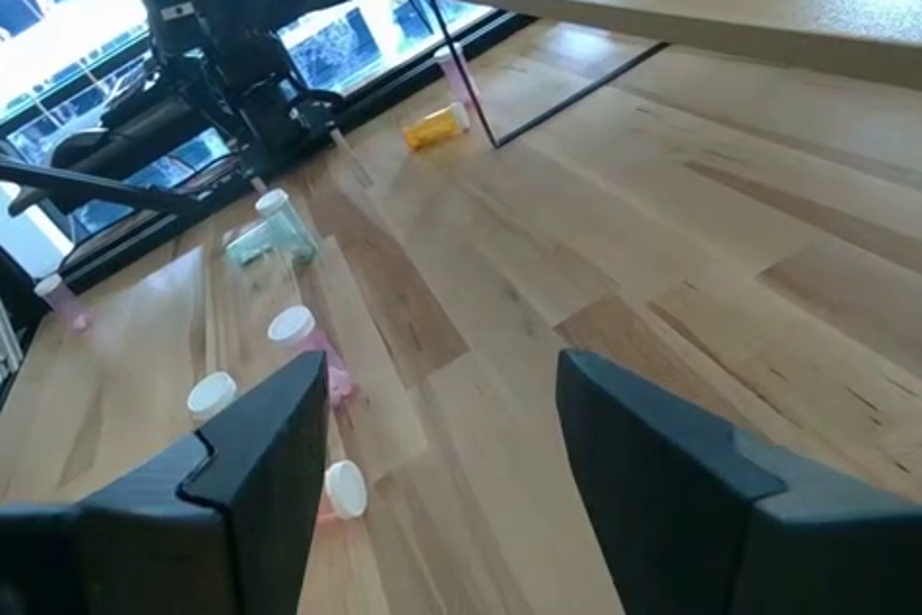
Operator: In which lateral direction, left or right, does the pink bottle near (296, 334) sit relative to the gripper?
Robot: left
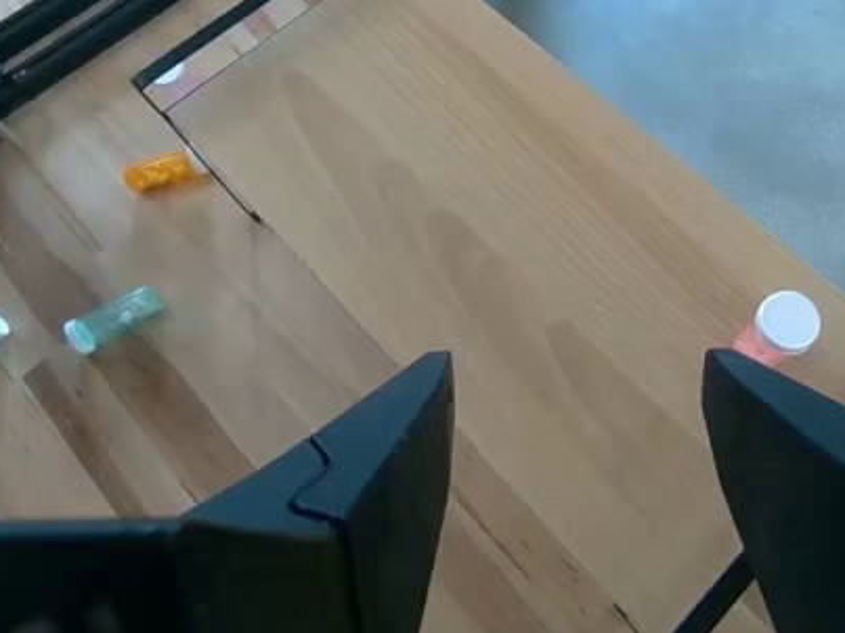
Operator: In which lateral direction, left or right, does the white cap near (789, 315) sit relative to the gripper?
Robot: right
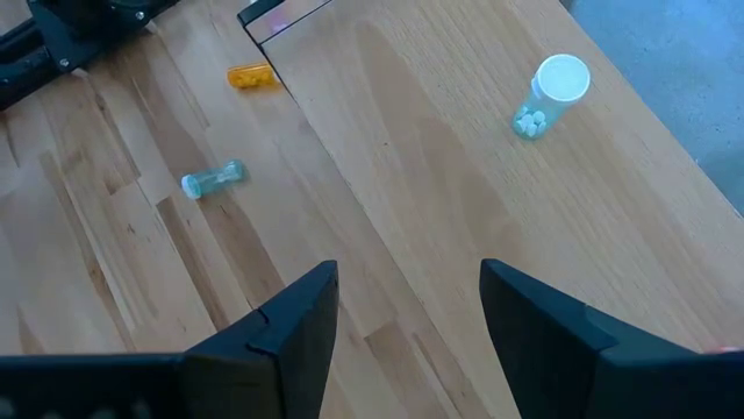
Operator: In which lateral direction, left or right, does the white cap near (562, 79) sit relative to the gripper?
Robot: right
